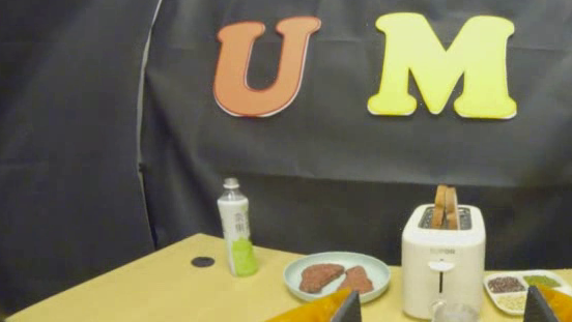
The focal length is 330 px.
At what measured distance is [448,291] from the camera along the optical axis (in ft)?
1.333

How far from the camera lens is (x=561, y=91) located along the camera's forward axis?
53.3cm

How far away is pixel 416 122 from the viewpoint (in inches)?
26.97

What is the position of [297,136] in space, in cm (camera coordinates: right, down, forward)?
(2.7, -6.6, 79.5)

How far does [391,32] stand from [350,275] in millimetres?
627

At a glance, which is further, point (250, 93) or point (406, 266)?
point (250, 93)

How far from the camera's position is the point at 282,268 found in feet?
2.233

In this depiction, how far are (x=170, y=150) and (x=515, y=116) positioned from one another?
92.1cm

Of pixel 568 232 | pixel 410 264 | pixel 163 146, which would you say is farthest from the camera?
pixel 163 146

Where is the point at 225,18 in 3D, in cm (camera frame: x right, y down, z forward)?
(-22.7, -46.4, 90.8)

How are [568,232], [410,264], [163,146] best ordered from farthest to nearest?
1. [163,146]
2. [568,232]
3. [410,264]

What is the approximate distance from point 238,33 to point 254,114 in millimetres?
279

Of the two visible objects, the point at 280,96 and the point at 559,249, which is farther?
the point at 280,96

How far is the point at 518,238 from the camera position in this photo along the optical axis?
23.01 inches

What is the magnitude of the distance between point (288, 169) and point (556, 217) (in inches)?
25.21

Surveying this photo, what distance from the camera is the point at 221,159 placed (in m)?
0.880

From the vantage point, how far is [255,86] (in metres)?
0.853

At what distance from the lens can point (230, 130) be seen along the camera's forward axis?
87.2cm

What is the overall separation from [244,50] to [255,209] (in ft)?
1.553

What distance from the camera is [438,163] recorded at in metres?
0.659

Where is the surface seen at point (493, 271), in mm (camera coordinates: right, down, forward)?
(407, 276, 560)

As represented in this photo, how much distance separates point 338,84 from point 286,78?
0.455 ft

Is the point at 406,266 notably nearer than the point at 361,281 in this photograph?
Yes
